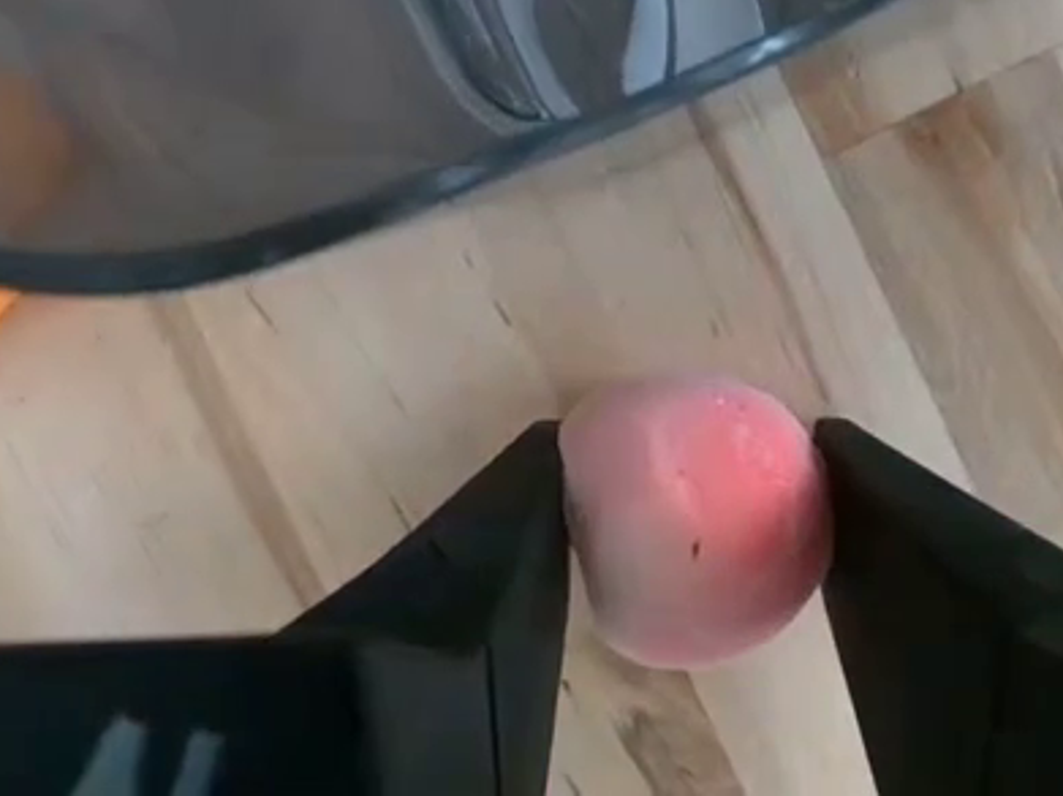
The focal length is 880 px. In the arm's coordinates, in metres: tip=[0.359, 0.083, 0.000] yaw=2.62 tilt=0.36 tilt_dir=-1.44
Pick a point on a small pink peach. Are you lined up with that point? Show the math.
Small pink peach: at (697, 514)
Spot straight below the gripper: (703, 459)
Error right in the image: about 0.002 m
Error up in the image: about -0.001 m
Image right, in the arm's axes = (cos(yaw), sin(yaw)) = (cos(2.62), sin(2.62)) = (-0.867, 0.498)
Image up, in the arm's axes = (-sin(yaw), cos(yaw)) = (-0.498, -0.867)
Move = error right * image right + error up * image up = 0.002 * (-0.867, 0.498) + (-0.001) * (-0.498, -0.867) = (-0.001, 0.002) m
New position = tip + move = (0.359, 0.083) + (-0.001, 0.002) = (0.358, 0.085) m
Length of the move = sqrt((-0.001)^2 + 0.002^2) = 0.002 m
Lined up (within 0.02 m)? 0.002 < 0.02, so yes
